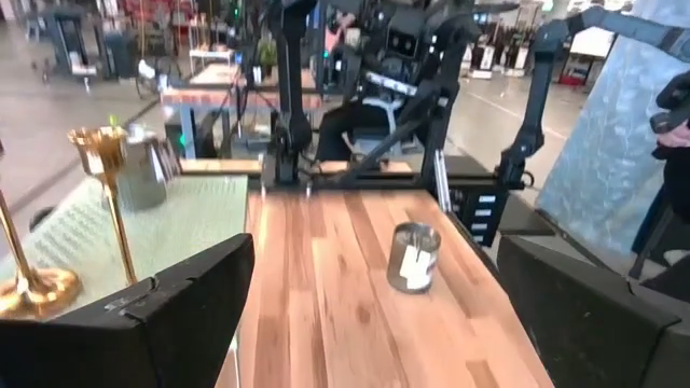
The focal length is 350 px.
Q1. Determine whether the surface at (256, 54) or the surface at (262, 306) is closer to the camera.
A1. surface at (262, 306)

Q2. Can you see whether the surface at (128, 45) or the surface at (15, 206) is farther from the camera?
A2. surface at (128, 45)

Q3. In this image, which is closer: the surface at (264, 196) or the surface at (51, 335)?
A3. surface at (51, 335)

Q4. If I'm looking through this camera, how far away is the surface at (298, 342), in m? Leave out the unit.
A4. 0.474

